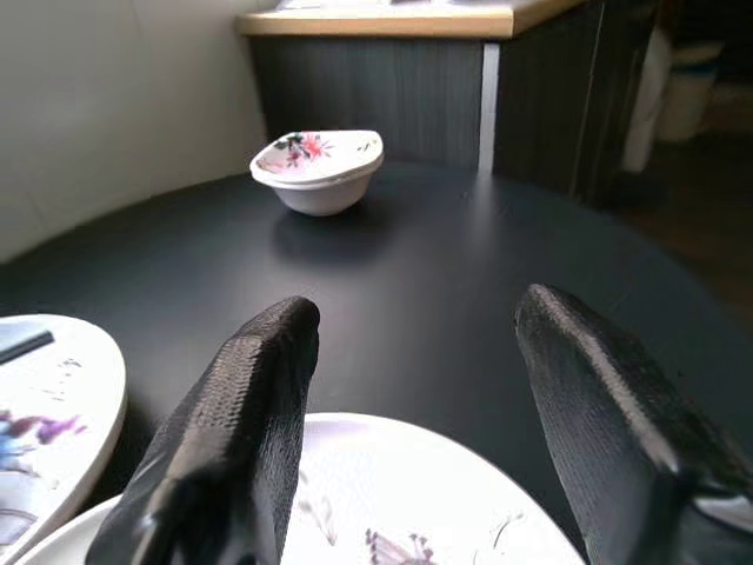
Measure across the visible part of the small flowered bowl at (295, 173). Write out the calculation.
Actual size ≈ 11.7 cm
Opposite edges: (251, 173), (373, 173)
Size in pixels = 373 − 251 = 122 px
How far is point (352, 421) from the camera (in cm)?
21.2
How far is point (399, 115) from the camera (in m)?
0.626
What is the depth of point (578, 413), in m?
0.073
